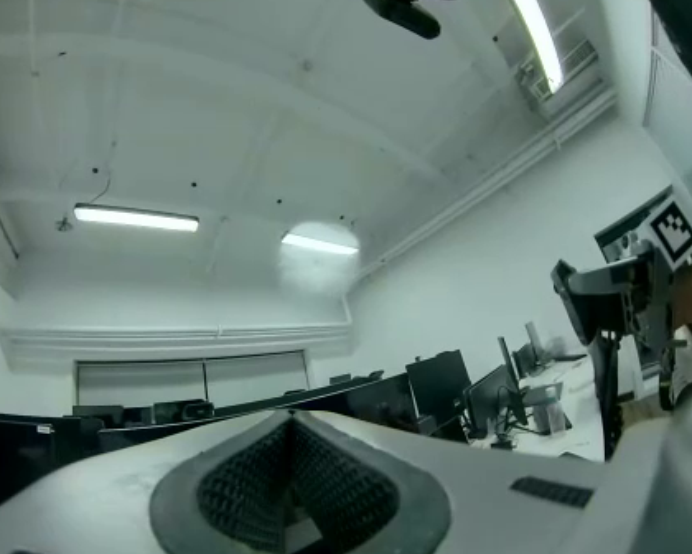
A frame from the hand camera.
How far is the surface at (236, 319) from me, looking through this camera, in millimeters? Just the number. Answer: 3473
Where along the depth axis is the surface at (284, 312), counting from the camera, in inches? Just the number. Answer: 159
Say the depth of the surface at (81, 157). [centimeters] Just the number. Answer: 146
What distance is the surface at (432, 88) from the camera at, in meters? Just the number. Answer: 2.35
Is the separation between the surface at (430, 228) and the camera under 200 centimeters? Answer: No
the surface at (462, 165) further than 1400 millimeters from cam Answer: Yes
